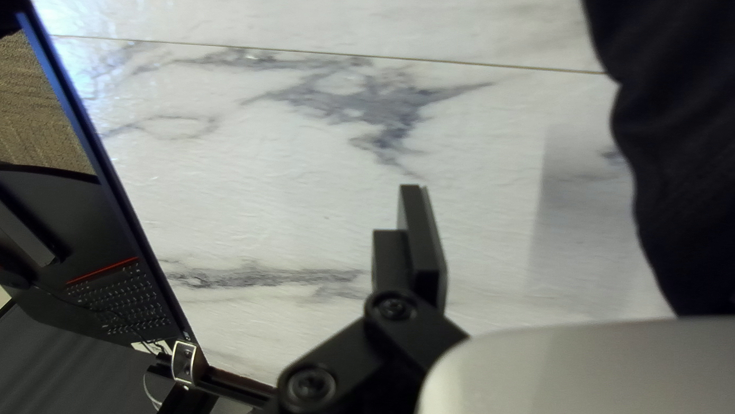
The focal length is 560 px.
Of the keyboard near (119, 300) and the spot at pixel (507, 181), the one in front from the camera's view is the spot at pixel (507, 181).
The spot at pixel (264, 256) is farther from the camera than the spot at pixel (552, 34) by 13.1 centimetres.
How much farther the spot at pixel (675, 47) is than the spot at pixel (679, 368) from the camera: 8.5 centimetres.
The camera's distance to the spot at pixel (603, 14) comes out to 16.4 centimetres.
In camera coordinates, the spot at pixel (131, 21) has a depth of 22.7 centimetres.
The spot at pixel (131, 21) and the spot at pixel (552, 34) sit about 16.5 centimetres from each other.
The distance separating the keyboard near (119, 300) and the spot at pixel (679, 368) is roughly 84.8 centimetres.
